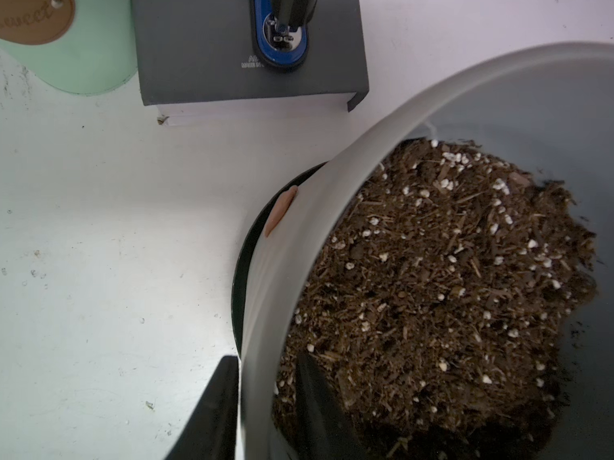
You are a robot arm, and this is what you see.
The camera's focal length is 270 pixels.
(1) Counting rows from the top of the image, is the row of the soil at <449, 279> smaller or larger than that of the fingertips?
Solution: smaller
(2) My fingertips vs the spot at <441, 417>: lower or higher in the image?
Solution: higher
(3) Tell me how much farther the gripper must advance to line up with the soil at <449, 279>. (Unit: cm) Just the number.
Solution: 4.7
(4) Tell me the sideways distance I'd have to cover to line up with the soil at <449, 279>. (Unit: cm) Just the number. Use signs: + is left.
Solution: -9.2
